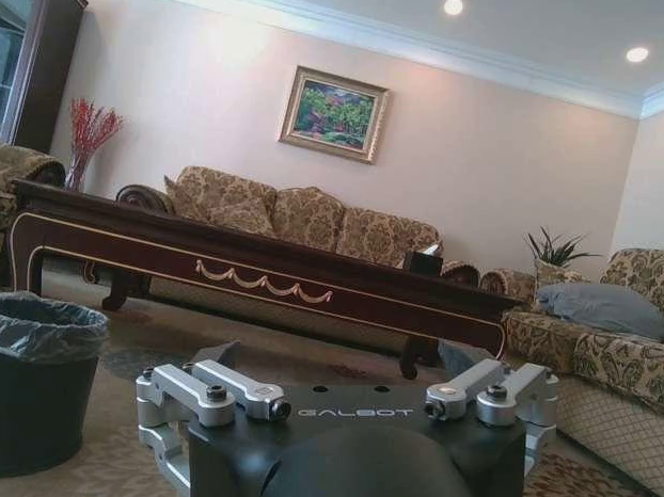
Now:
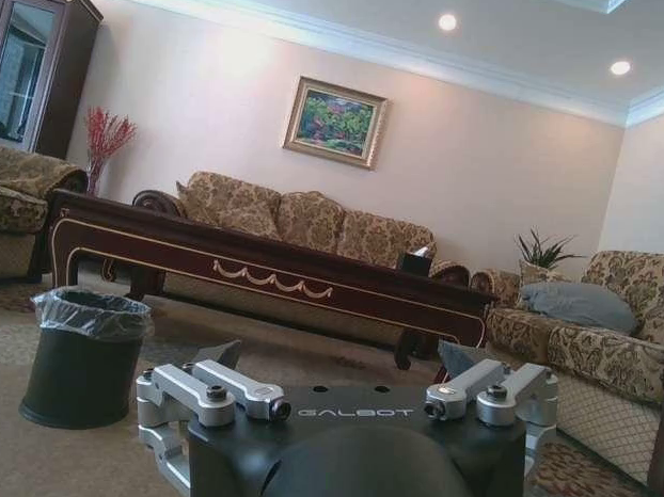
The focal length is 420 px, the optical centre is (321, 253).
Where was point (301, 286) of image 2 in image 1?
[296, 289]
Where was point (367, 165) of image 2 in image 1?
[368, 160]
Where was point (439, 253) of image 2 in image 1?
[445, 252]
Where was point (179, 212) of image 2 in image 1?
[167, 209]
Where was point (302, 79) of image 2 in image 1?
[299, 69]
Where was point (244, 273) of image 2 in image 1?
[231, 275]
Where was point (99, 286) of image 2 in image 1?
[79, 289]
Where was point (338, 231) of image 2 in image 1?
[338, 229]
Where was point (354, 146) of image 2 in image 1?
[355, 139]
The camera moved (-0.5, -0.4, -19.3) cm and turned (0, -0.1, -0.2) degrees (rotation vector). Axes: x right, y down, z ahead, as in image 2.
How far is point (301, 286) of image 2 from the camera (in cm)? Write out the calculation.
Same point in image 1: (296, 289)
Lens distortion: small
Without the rotation = (296, 289) rotated by (0, 0.1, 0.2) degrees = (297, 289)
Parallax in x = 297 - 301 = -4 px, too small to triangulate
Depth ~ 156.6 cm
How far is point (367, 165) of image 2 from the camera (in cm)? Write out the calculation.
Same point in image 1: (368, 160)
Lens distortion: small
Without the rotation = (368, 160) rotated by (0, 0.1, 0.2) degrees = (369, 160)
Parallax in y = 160 - 165 = -5 px, too small to triangulate
Depth ~ 364.2 cm
